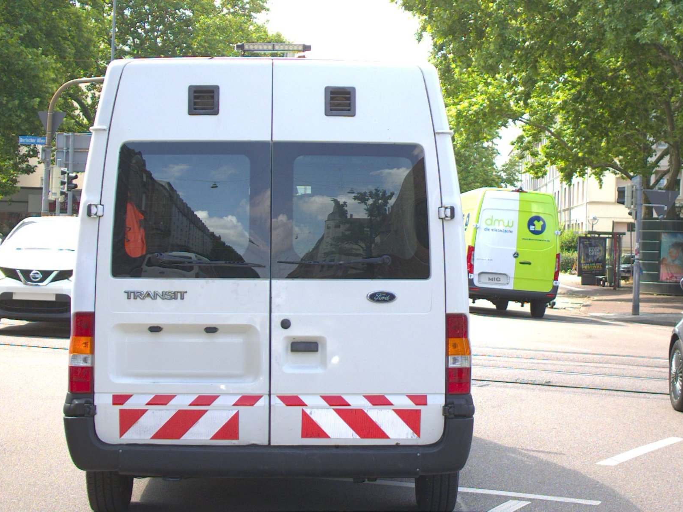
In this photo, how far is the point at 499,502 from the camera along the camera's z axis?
8.11 metres

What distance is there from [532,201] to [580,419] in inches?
707

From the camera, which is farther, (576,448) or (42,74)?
(42,74)

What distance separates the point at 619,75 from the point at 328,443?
47.1 metres

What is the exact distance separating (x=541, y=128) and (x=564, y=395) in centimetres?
5181

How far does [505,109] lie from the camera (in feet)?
195

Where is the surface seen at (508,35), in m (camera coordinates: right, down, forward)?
(4.05, -5.34, 35.49)

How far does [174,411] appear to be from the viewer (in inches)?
265

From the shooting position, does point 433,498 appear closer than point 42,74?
Yes

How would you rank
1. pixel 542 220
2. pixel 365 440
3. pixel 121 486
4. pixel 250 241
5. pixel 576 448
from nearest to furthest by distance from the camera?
pixel 365 440 < pixel 121 486 < pixel 250 241 < pixel 576 448 < pixel 542 220

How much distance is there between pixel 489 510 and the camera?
23.2 ft

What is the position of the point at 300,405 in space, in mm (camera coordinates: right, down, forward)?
(-186, 680, 6718)

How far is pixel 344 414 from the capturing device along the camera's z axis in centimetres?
671

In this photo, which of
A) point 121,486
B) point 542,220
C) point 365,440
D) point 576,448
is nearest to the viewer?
point 365,440

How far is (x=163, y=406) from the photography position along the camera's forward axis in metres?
6.71

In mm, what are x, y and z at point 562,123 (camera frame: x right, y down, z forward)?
(9401, -5600, 62033)

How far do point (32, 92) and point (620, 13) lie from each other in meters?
27.2

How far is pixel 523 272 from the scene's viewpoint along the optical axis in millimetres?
29374

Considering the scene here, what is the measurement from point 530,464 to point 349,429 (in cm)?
308

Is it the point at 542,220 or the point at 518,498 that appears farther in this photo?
the point at 542,220

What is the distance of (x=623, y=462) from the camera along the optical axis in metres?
9.63

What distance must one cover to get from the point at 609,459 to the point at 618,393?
4.06m

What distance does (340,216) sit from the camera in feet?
30.7
